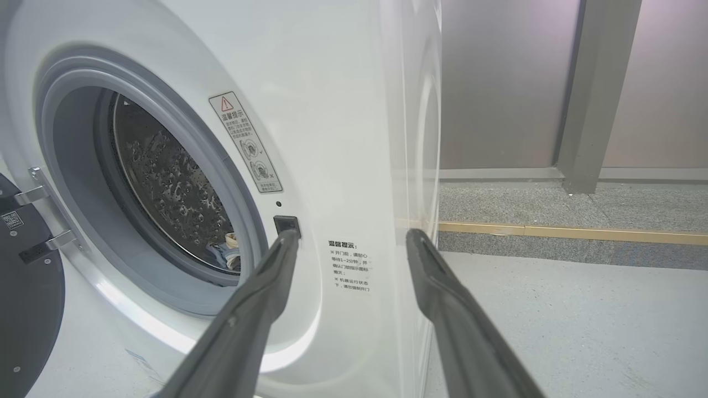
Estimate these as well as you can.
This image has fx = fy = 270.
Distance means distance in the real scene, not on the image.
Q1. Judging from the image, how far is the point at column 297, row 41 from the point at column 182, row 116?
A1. 13.3 centimeters

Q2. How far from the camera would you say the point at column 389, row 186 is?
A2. 17.7 centimeters

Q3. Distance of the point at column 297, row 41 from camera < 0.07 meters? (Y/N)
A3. N

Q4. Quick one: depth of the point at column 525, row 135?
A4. 102.5 centimeters

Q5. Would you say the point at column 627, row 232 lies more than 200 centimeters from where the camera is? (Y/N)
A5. N

